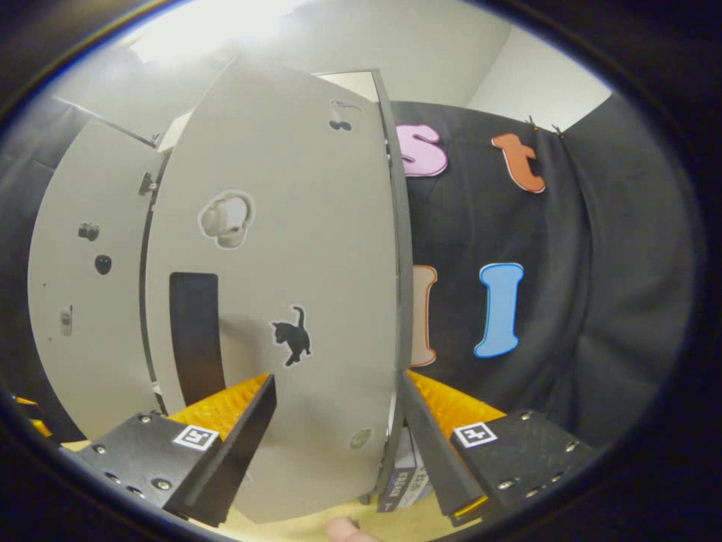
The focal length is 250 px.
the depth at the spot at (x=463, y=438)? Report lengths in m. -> Roughly 0.064 m.
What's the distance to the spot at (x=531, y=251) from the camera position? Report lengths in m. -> Roughly 0.620 m.
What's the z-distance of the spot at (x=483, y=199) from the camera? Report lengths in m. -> Roughly 0.639 m.
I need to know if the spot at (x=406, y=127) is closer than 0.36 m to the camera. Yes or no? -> No.
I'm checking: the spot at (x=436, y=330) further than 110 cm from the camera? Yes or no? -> No.
